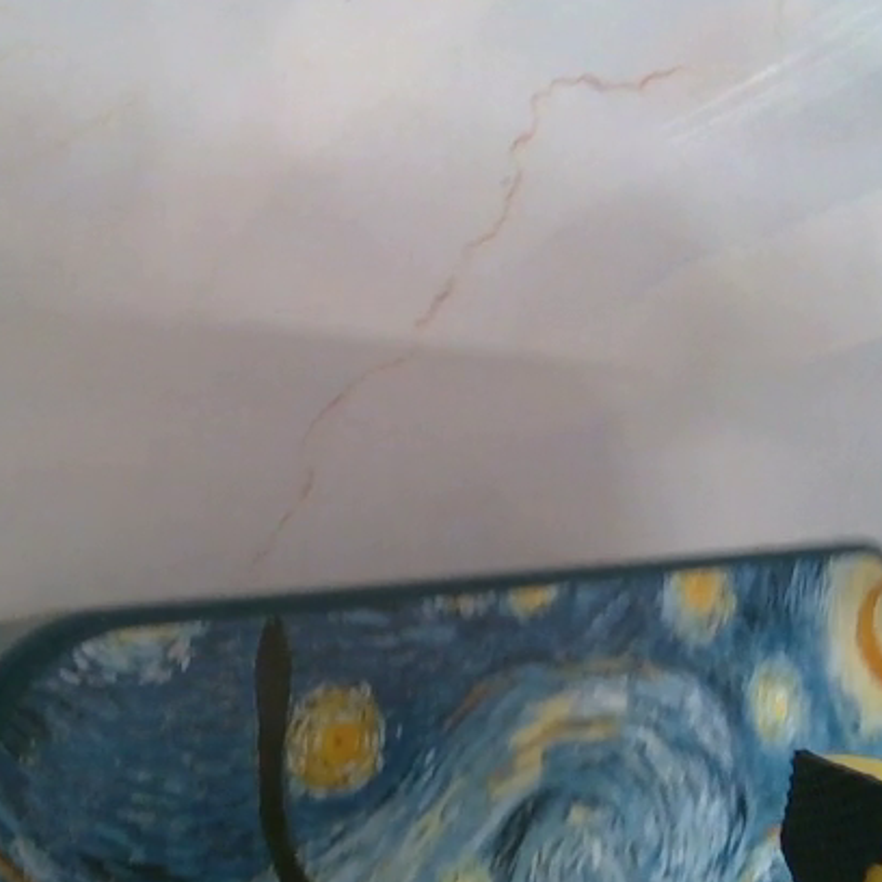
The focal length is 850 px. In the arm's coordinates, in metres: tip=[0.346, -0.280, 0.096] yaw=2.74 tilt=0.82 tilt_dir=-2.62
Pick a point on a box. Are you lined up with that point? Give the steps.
Box: at (474, 811)
Where the gripper would land if it went straight down: (331, 793)
Error right in the image ≈ 0.021 m
Error up in the image ≈ -0.004 m
Image right, in the arm's axes = (cos(yaw), sin(yaw)) = (cos(2.74), sin(2.74)) = (-0.920, 0.391)
Image up, in the arm's axes = (-sin(yaw), cos(yaw)) = (-0.391, -0.920)
Move = error right · image right + error up · image up = 0.021 · (-0.920, 0.391) + (-0.004) · (-0.391, -0.920) = (-0.018, 0.012) m
Target = tip + move = (0.346, -0.280) + (-0.018, 0.012) = (0.328, -0.268) m
Distance to move = √((-0.018)² + 0.012²) = 0.022 m
Lined up (within 0.02 m)? 0.022 ≥ 0.02, so no
